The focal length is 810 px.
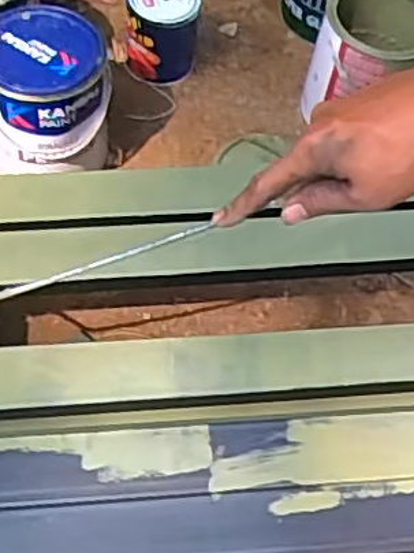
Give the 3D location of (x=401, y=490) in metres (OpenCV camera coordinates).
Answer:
(0.161, 0.176, 0.676)

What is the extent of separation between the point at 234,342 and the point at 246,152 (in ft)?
1.628

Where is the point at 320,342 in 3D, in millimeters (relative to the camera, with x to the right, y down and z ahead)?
(103, 60, 737)

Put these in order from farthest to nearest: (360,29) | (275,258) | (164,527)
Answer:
(360,29), (275,258), (164,527)

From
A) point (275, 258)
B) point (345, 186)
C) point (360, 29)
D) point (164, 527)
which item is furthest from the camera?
point (360, 29)

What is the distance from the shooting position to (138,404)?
714 mm

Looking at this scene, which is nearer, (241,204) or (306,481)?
(241,204)

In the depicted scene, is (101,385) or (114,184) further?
(114,184)

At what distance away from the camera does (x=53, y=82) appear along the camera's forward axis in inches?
39.29

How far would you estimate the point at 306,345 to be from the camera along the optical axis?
73.5 cm

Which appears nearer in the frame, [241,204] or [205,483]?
[241,204]

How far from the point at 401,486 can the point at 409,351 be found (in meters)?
0.123

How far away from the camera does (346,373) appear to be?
723 mm

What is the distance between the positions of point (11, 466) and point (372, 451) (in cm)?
29.9

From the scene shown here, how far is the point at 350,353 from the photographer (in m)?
0.732

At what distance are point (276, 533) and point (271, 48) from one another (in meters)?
0.896

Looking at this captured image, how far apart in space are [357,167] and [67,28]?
0.673 meters

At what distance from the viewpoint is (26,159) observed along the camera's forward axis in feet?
3.521

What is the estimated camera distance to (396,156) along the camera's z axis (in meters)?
0.467

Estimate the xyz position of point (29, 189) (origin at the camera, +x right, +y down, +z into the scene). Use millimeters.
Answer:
(-175, -86, 802)

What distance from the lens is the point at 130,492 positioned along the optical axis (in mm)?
665

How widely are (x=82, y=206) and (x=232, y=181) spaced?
0.152 metres

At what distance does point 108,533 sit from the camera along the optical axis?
2.124 ft
